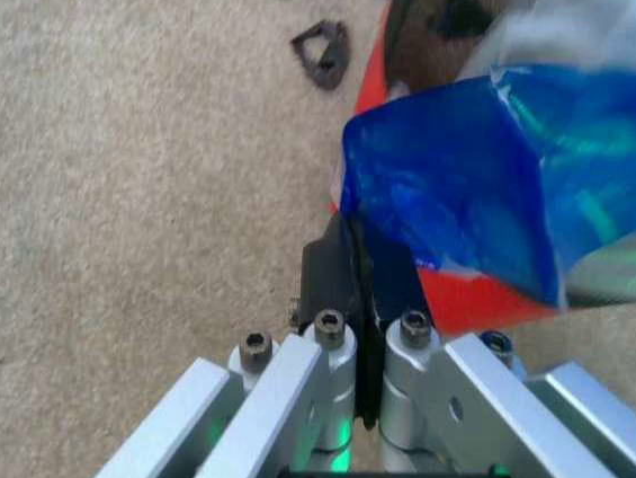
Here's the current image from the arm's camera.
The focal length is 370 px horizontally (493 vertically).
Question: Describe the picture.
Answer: A robotic gripper holds a shiny blue plastic wrapper over a beige carpet, with a red-edged object beneath it and a small dark ring-like item nearby.

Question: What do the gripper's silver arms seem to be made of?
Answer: Metal, probably aluminum

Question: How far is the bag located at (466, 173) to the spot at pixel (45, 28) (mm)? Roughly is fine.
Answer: 377

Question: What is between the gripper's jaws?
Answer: A shiny blue plastic wrapper

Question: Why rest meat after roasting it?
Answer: Resting helps the meat keep more of its juices when it is cut.

